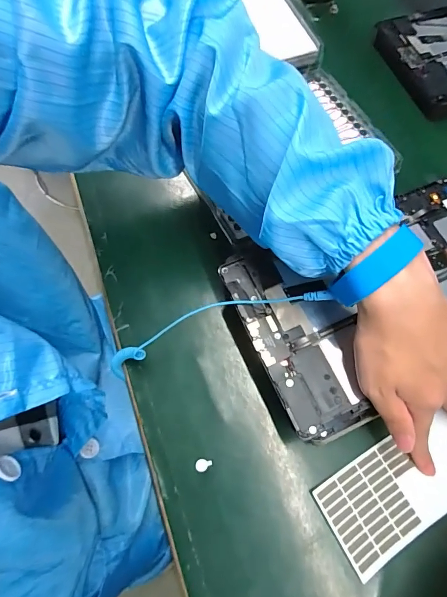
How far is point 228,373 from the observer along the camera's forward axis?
0.326 meters

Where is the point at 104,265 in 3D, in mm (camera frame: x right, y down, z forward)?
(-107, -30, 372)

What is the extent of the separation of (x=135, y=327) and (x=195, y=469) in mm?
133

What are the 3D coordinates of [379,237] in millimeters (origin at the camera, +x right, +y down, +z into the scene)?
(95, -36, 210)

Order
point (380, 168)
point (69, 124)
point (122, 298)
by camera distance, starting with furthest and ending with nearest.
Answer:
point (122, 298) > point (69, 124) > point (380, 168)

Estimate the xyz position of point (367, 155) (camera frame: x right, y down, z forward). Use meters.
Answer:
(0.088, -0.085, 0.213)

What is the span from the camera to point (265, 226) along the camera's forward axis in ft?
0.724

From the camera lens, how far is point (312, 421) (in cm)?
25.1

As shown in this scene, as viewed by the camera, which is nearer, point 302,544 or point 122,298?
point 302,544

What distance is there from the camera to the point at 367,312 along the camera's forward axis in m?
0.221

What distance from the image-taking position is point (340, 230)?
20.6cm

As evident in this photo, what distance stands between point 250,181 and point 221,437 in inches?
7.87

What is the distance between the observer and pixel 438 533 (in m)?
0.263

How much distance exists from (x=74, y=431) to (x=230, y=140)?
0.961 ft

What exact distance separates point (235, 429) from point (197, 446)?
0.108ft

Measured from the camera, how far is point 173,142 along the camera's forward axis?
0.970 ft

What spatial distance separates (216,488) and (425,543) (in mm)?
167

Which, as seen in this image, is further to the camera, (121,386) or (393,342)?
(121,386)

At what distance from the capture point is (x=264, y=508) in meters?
0.281

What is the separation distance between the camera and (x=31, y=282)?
0.923 feet

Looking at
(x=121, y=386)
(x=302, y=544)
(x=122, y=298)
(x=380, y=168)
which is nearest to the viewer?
(x=380, y=168)

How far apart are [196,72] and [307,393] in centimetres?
22.2

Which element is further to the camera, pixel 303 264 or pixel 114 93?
pixel 114 93
